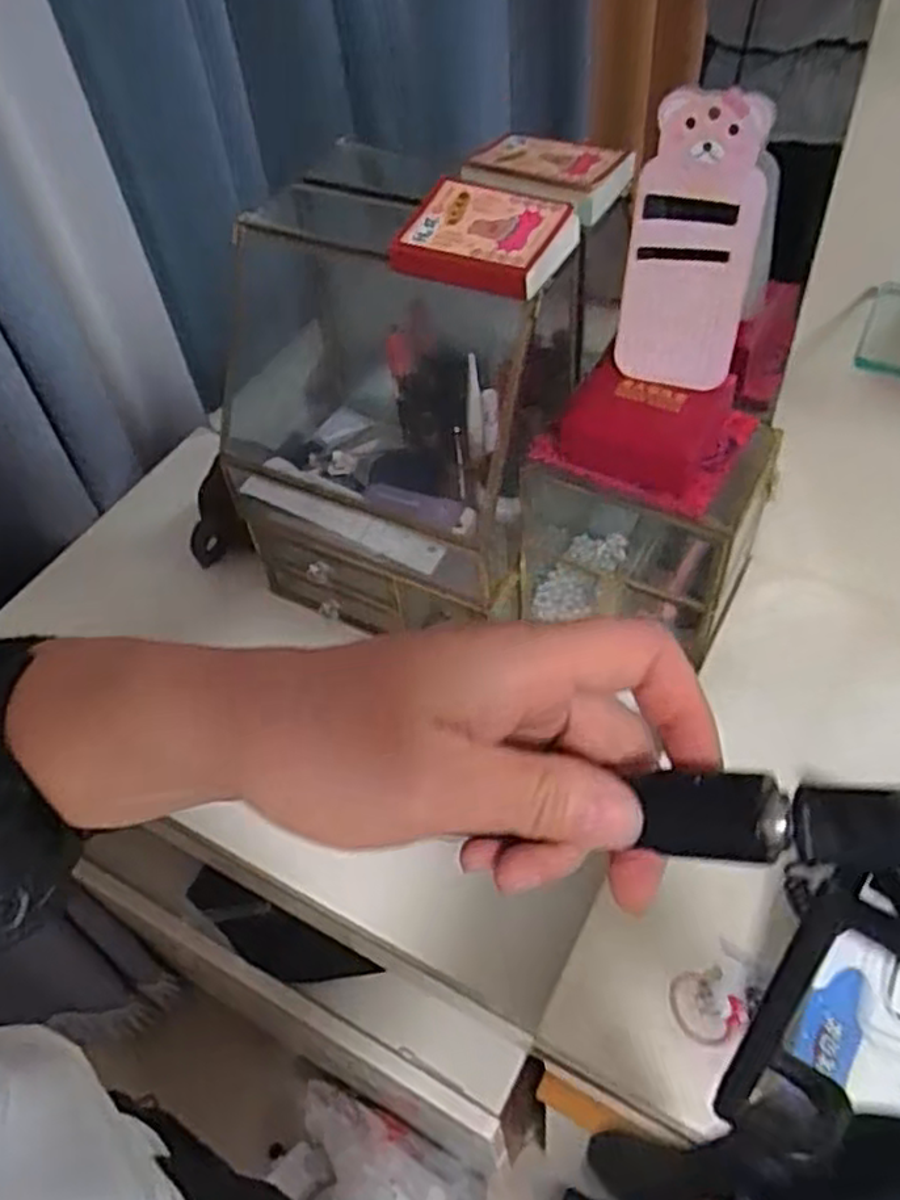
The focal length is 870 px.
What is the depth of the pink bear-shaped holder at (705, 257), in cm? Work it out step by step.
Edge pixels: (727, 88), (684, 390)
Physical size ~ 18.4 cm
Size in the image = sqrt((727 - 684)**2 + (390 - 88)**2) = 305 px
Depth = focal length * physical size / size in the image = 870 * 18.4 / 305 = 52.5 cm
